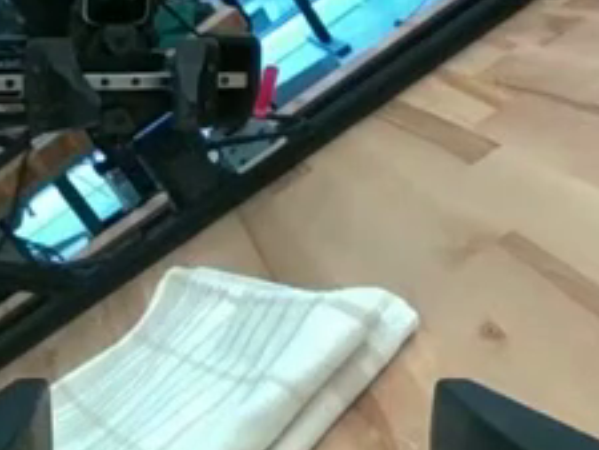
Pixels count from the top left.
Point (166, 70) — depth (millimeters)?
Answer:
About 582 millimeters.
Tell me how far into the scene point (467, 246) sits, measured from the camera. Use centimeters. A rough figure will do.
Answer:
About 49 centimeters.
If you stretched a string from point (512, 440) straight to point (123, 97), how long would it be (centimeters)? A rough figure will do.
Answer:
About 51 centimeters.
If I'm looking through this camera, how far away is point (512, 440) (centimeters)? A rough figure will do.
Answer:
About 9 centimeters.
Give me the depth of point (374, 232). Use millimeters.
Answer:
About 562 millimeters.
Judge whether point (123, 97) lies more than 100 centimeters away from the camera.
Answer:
No.
